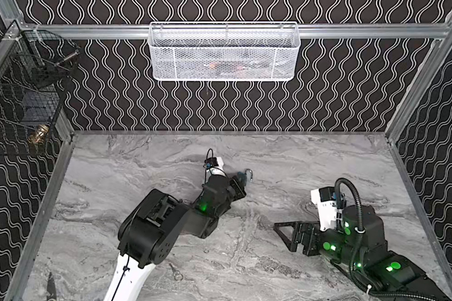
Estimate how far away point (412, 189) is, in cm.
114.3
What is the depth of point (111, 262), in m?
0.929
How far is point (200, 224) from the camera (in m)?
0.809
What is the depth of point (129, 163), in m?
1.145
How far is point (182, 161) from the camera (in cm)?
114.7
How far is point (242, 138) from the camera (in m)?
1.222
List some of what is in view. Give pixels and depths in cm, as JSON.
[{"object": "black wire mesh basket", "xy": [17, 111], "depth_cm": 95.6}, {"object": "white wire mesh basket", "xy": [199, 54], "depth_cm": 61.6}]
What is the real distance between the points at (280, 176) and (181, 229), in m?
0.552
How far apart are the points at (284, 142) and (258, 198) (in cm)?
26.9
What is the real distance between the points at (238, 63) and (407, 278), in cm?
68.4
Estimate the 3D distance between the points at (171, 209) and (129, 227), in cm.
9.3
